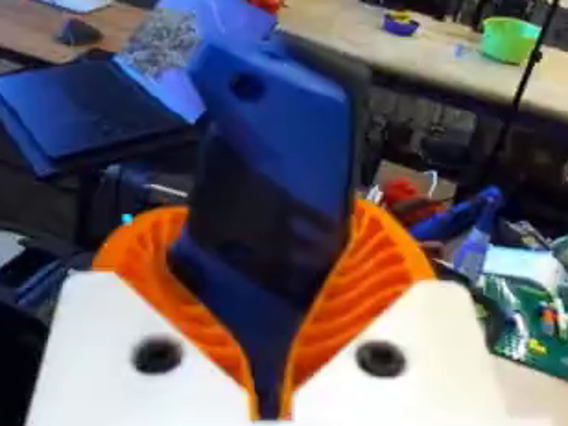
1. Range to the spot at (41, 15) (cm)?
178.1 cm
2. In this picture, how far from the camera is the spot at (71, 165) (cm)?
94.8 cm
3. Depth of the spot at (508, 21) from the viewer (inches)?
95.6 in
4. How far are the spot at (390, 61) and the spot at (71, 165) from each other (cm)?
137.3 cm
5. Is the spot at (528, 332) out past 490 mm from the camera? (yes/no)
yes
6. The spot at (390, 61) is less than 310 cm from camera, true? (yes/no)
yes
